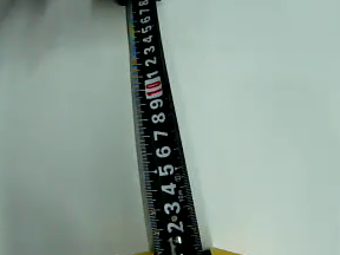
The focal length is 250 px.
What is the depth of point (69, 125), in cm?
14.8
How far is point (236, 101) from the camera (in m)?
0.15
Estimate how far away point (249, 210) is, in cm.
13.2
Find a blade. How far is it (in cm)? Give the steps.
Location: (154, 134)
Opposite edges: (138, 135), (177, 130)
Size in pixels = sqrt((177 - 138)**2 + (135 - 130)**2) = 39 px
Physical size ~ 2.1 cm
Distance = focal length * physical size / size in pixels = 250 * 2.1 / 39 = 13.5 cm
